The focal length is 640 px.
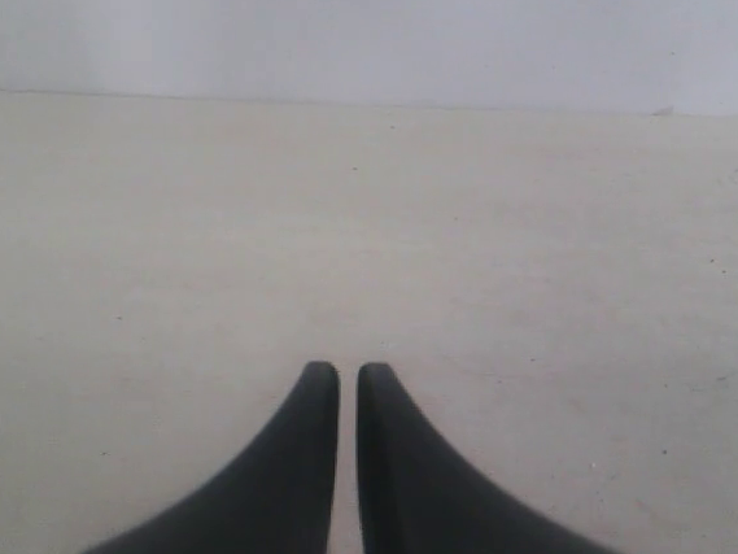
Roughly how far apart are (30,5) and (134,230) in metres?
0.280

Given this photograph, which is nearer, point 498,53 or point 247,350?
point 247,350

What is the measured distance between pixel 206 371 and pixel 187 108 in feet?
1.162

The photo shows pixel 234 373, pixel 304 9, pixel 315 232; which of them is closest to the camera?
pixel 234 373

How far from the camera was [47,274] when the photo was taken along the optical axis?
0.402m

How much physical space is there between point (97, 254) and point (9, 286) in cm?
5.4

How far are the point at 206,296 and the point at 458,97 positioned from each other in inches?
14.43

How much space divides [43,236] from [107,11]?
0.256 meters

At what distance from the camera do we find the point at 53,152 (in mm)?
528

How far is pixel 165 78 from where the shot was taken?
616mm

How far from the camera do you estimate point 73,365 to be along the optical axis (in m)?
0.343

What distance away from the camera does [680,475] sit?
1.015ft

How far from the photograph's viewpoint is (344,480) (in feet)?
0.386

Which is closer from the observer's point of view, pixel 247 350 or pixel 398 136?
pixel 247 350

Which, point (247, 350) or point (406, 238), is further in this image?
point (406, 238)

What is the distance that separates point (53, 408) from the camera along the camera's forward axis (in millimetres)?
319

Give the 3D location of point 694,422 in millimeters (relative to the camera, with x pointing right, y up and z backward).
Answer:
(167, -74, -336)

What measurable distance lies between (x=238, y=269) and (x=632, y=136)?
1.346 ft

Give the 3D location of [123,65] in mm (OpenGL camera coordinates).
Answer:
(-234, 202, -606)

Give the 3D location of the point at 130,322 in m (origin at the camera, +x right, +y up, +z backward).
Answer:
(-0.139, -0.026, -0.371)

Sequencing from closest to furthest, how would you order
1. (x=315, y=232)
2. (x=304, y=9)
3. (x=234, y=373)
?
(x=234, y=373) < (x=315, y=232) < (x=304, y=9)

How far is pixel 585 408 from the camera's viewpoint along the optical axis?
33.9cm

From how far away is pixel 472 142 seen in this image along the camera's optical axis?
58.8cm
